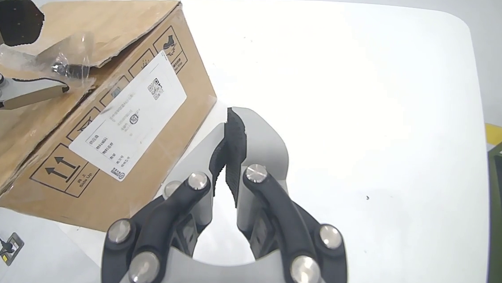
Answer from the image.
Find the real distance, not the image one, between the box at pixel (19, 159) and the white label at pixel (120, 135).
3in
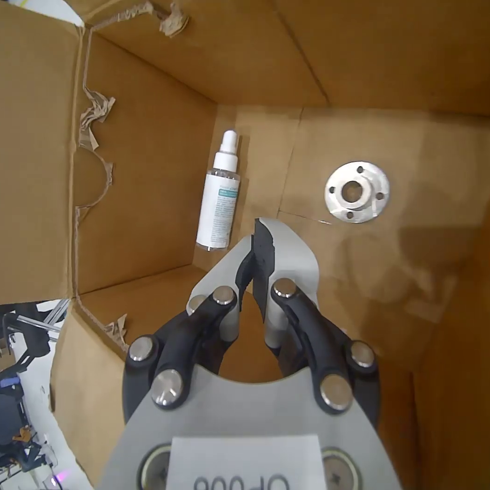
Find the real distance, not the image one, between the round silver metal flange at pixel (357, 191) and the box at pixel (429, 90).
3in
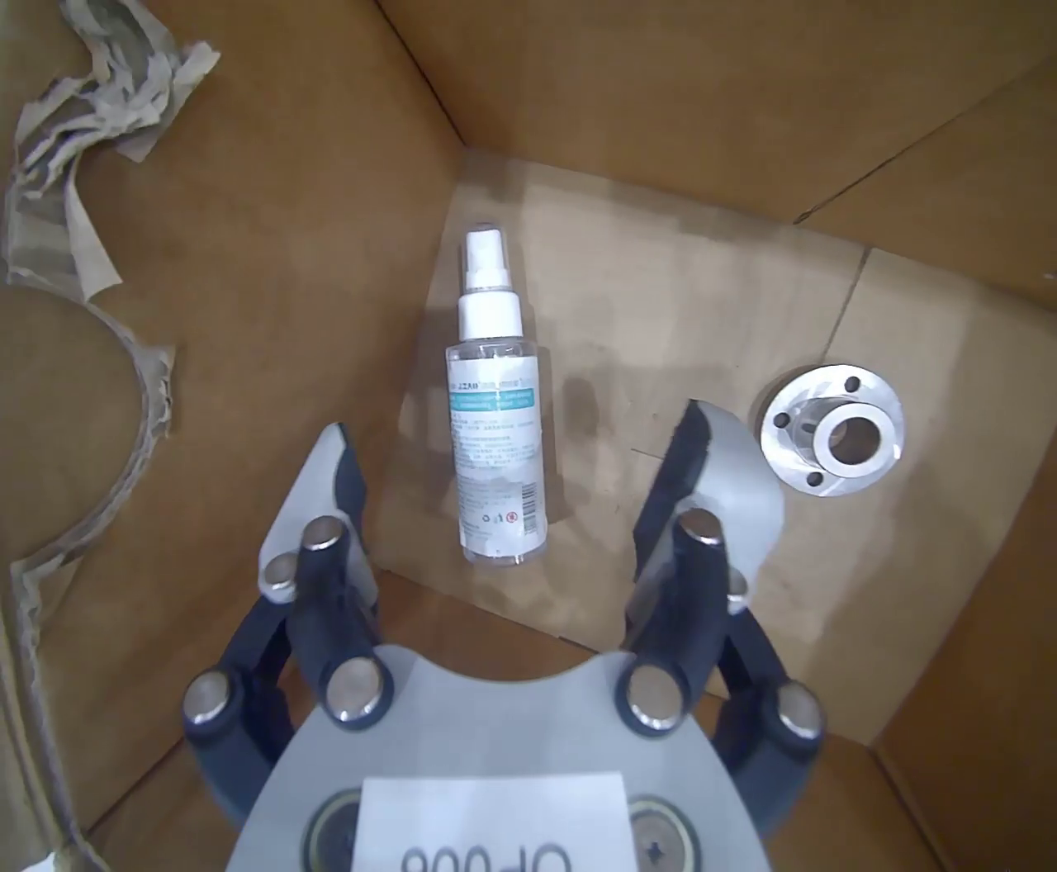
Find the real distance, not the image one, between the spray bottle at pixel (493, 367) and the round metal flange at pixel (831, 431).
5in
